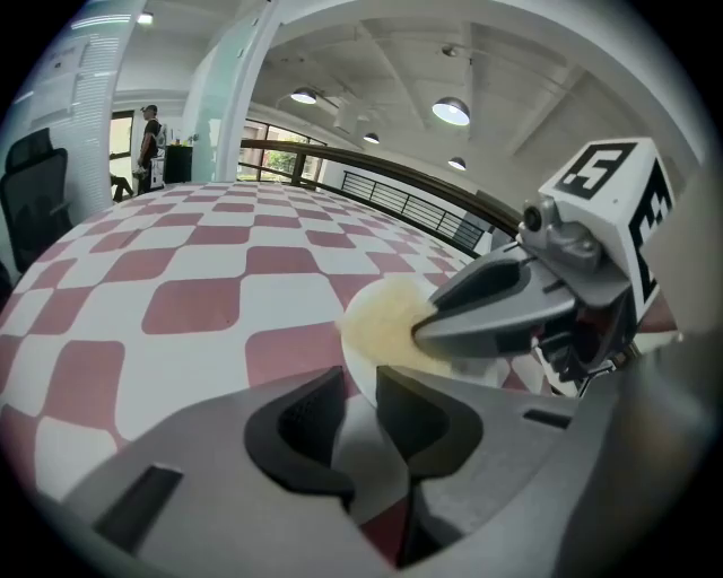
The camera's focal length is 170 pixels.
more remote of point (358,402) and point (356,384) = point (356,384)
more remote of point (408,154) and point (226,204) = point (408,154)
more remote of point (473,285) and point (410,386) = point (473,285)
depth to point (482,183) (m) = 3.958
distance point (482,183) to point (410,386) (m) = 6.144
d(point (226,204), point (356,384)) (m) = 0.420
